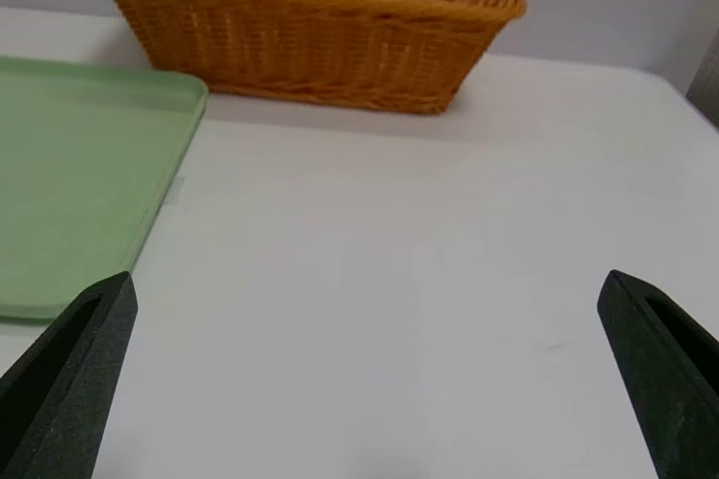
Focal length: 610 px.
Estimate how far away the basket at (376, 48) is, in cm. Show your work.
Actual span ≈ 24.0 cm
Opposite edges: (142, 45), (488, 45)
Span in pixels = 488 - 142 = 346 px
Distance from the camera = focal length * actual span / span in pixels = 610 * 24.0 / 346 = 42.3 cm
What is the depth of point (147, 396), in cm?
23.7
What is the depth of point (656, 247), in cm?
34.8
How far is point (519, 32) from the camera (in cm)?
56.3
